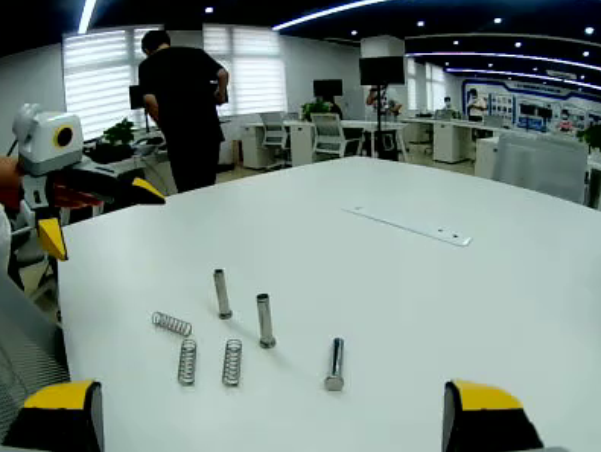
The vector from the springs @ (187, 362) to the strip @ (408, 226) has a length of 47.3 cm.
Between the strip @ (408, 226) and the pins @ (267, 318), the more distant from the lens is the strip.
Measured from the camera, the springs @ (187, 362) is 27.7 cm away.
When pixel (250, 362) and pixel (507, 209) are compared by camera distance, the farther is pixel (507, 209).
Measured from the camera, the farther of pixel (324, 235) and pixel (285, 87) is pixel (285, 87).
